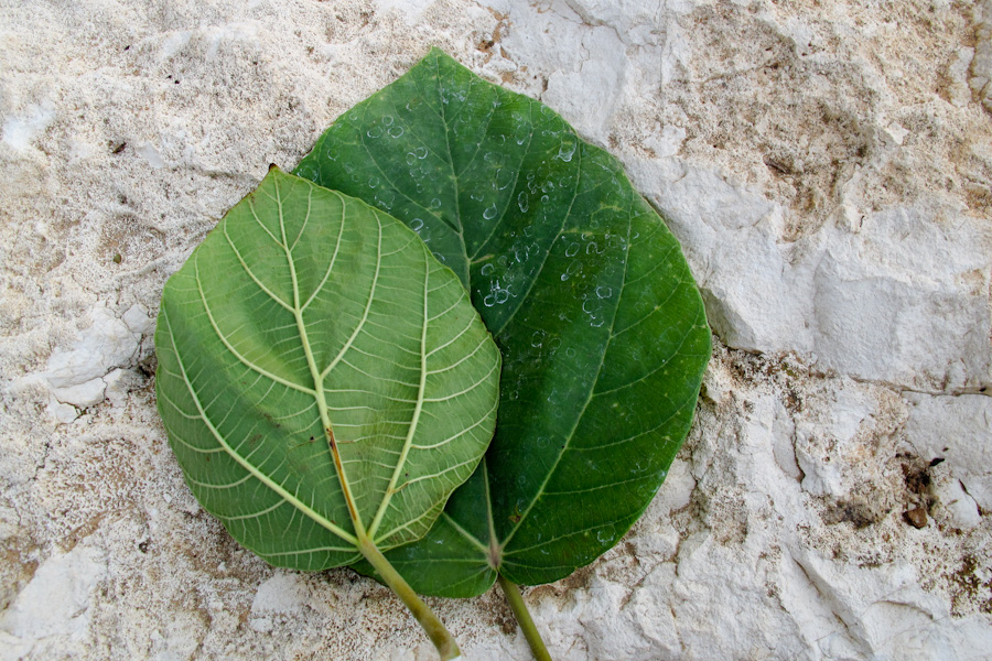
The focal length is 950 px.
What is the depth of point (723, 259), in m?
0.330
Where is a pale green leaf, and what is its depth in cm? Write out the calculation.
Location: (321, 376)
Opposite edges: (271, 171), (357, 557)
Size in the image = √((357 - 271)² + (557 - 171)²) = 395 px
Real size ≈ 12.0 cm
Depth = focal length × real size / size in the image = 950 × 12.0 / 395 = 28.9 cm
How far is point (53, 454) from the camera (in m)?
0.313
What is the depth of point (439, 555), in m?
0.299
